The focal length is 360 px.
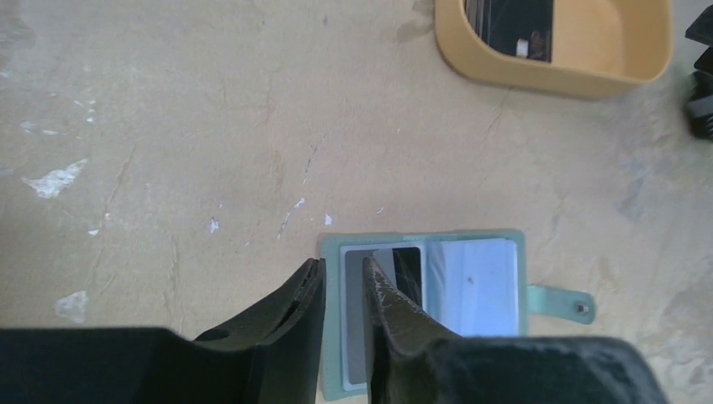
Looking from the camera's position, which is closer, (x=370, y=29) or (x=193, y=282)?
(x=193, y=282)

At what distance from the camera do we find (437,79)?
0.27 metres

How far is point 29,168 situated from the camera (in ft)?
0.64

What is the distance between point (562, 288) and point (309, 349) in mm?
273

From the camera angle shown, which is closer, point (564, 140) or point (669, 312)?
point (564, 140)

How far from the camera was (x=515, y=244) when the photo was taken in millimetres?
276

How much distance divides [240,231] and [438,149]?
0.492 feet

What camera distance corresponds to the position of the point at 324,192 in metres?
0.24

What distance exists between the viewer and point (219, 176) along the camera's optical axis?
0.22 meters

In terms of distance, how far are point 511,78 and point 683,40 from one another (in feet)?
0.74

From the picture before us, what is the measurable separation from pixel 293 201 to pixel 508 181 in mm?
167

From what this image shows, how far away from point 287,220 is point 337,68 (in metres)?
0.11

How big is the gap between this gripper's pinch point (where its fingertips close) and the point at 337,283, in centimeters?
8.9

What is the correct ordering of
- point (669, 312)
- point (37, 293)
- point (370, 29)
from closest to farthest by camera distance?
1. point (37, 293)
2. point (370, 29)
3. point (669, 312)

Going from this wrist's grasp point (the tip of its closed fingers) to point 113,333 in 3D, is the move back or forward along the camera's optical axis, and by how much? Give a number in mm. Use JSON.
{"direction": "back", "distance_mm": 116}

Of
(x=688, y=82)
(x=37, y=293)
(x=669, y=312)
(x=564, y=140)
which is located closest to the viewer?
(x=37, y=293)

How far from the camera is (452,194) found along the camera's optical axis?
0.879 feet

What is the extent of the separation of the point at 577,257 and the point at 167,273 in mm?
306

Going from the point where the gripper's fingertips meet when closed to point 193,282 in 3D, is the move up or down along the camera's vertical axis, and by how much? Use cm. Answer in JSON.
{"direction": "down", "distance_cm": 2.1}

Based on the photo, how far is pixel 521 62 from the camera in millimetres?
240

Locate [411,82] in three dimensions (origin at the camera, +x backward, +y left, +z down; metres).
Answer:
(-0.264, -0.036, -0.090)

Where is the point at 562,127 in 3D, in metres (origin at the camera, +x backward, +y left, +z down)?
(-0.300, -0.168, -0.065)

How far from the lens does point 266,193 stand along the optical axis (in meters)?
0.23

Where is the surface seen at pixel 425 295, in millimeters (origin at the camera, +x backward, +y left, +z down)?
(-249, -44, 62)

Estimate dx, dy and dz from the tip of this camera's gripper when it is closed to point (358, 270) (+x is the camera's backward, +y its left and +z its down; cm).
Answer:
(-8.8, -0.6, 1.8)

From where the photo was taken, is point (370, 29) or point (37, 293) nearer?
point (37, 293)

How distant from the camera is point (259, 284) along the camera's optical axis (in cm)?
22.6
